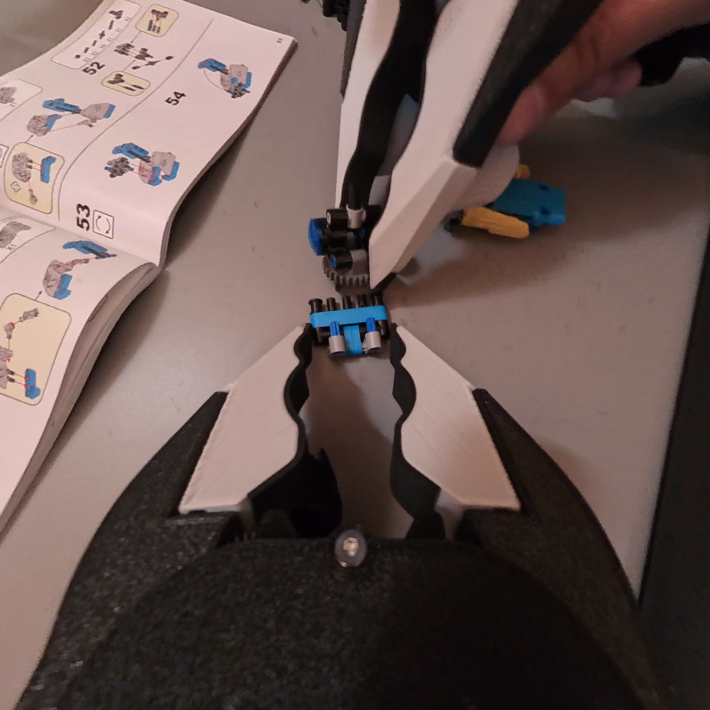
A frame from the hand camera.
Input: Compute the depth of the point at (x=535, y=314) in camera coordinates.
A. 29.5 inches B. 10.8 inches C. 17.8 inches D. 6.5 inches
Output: D.
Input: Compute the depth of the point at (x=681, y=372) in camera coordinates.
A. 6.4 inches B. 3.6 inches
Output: A.
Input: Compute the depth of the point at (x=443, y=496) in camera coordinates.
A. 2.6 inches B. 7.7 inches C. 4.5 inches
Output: A.
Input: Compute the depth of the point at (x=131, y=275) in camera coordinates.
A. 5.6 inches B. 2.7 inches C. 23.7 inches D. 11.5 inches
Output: A.
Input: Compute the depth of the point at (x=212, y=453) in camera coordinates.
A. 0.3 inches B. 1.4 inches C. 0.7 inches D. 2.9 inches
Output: D.
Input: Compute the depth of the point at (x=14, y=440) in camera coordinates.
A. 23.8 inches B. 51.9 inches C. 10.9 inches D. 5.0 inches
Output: D.
